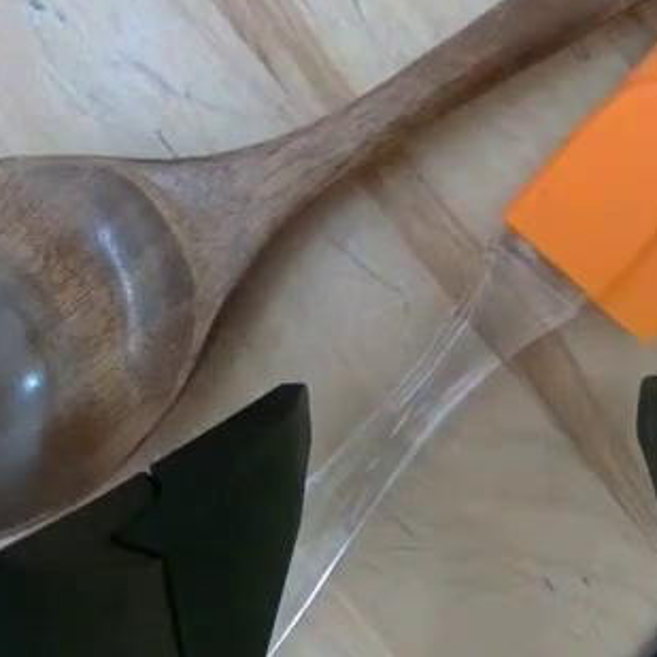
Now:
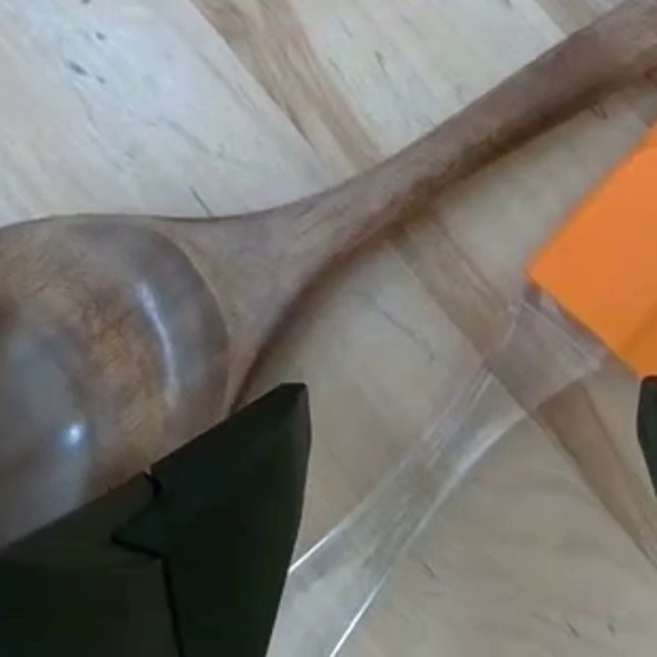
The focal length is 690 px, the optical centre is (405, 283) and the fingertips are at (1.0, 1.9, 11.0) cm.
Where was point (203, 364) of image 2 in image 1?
[168, 312]
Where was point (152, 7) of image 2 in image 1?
out of view
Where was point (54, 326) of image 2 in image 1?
[13, 273]
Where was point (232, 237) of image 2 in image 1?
[198, 179]
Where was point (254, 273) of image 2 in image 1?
[220, 216]
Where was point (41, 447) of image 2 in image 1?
out of view
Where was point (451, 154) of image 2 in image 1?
[426, 92]
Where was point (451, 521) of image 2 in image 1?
[425, 475]
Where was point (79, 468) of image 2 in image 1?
[38, 420]
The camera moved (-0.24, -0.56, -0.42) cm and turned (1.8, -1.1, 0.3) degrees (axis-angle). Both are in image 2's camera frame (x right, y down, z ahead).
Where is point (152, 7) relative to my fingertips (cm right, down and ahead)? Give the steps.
Match in image 1: out of view, so can't triangulate
Depth ~ 13.3 cm
Right of the camera = (x - centre x) * depth / focal length = (152 - 405) * 13.3 / 690 = -4.9 cm
Down from the camera = (y - centre y) * depth / focal length = (7 - 283) * 13.3 / 690 = -5.3 cm
Offset = (right, down, depth) - fingertips = (-4.9, -5.3, 13.3) - (1.0, 1.9, 11.0) = (-5.9, -7.2, 2.3) cm
Is that point where the fingertips would close? no
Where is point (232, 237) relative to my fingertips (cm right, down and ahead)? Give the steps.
Match in image 1: (198, 179)
Lens distortion: small
With the camera's turn undone = (198, 179) rotated by (-1.8, 1.1, -0.3) degrees = (213, 203)
Parallax in y = 203 - 237 = -34 px
Pixels from centre = 203 - 283 = -80 px
Depth = (focal length * move down - pixels from centre * move ahead) / parallax = (690 * (-0.56) - (-80) * (-0.42)) / (-34) = (-386.4 - 33.6) / (-34) = -420 / (-34) = 12.4 cm
Right of the camera = (x - centre x) * depth / focal length = (232 - 405) * 12.4 / 690 = -3.1 cm
Down from the camera = (y - centre y) * depth / focal length = (237 - 283) * 12.4 / 690 = -0.8 cm
Offset = (right, down, depth) - fingertips = (-3.1, -0.8, 12.4) - (1.0, 1.9, 11.0) = (-4.1, -2.7, 1.4) cm
Is that point where the fingertips would close? no
